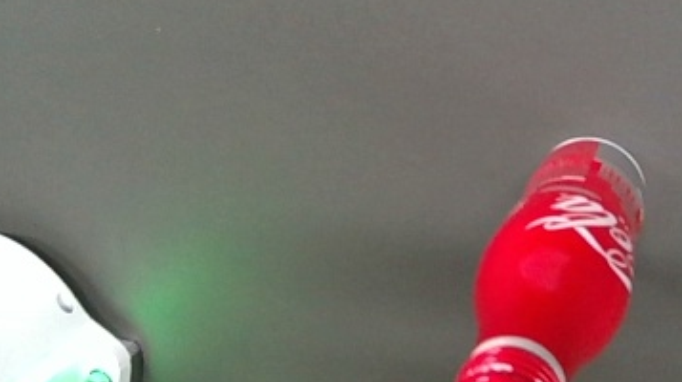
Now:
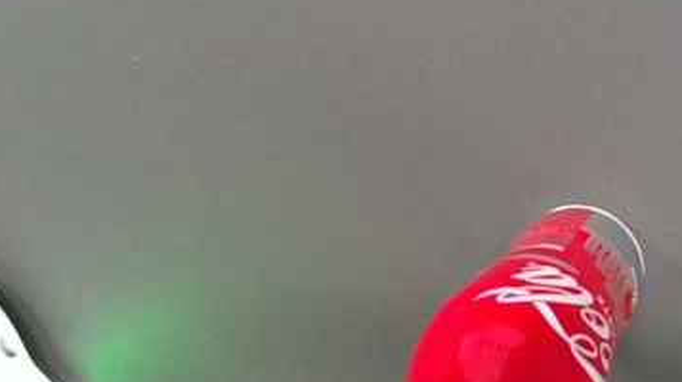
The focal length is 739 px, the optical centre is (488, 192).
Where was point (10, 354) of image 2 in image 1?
[67, 310]
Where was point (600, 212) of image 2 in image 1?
[605, 143]
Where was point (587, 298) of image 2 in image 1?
[612, 220]
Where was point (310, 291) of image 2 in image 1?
[345, 231]
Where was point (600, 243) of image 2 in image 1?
[611, 170]
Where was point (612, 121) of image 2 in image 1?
[611, 62]
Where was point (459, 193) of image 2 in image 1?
[477, 135]
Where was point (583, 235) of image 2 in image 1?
[596, 165]
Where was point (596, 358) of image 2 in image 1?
[626, 267]
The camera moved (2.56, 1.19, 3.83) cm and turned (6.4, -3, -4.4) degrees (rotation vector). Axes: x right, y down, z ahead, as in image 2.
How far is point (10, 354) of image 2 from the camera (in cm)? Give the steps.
Match in image 1: (67, 310)
Lens distortion: small
Corrected for the turn = (67, 310) rotated by (-6.4, 3, 4.4) degrees = (98, 360)
Disparity in x = 98 − 10 = 88 px
Pixels from centre = 98 − 488 = -390 px
Depth = (focal length × move right − pixels from centre × move ahead) / disparity = (739 × 2.56 − (-390) × 3.83) / 88 = (1891.84 − (-1493.7)) / 88 = 3385.54 / 88 = 38.5 cm
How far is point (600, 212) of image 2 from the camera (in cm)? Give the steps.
Match in image 1: (605, 143)
Lens distortion: small
Corrected for the turn = (605, 143) rotated by (-6.4, 3, 4.4) degrees = (645, 236)
Disparity in x = 645 − 600 = 45 px
Pixels from centre = 645 − 488 = 157 px
Depth = (focal length × move right − pixels from centre × move ahead) / disparity = (739 × 2.56 − 157 × 3.83) / 45 = (1891.84 − 601.31) / 45 = 1290.53 / 45 = 28.7 cm
